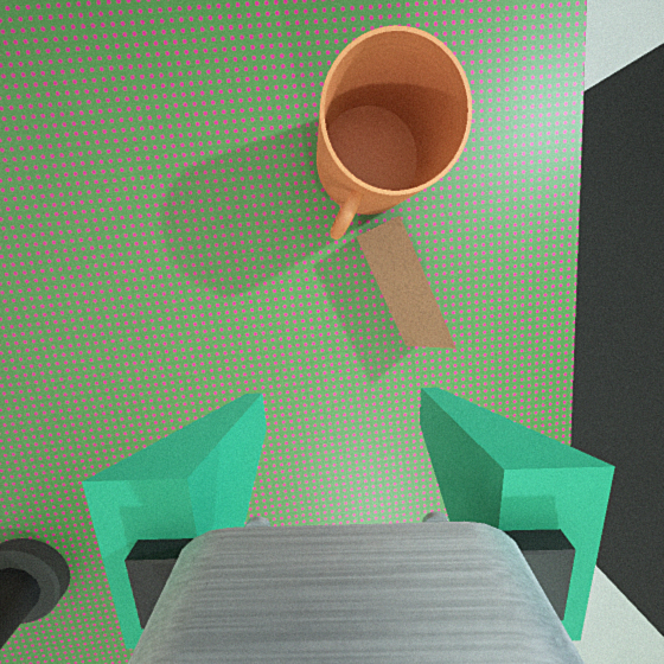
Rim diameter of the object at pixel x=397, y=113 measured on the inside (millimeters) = 92
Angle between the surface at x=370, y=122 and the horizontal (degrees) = 0
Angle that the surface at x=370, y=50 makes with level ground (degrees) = 90
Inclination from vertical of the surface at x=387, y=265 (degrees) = 24
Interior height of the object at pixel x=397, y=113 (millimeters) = 109
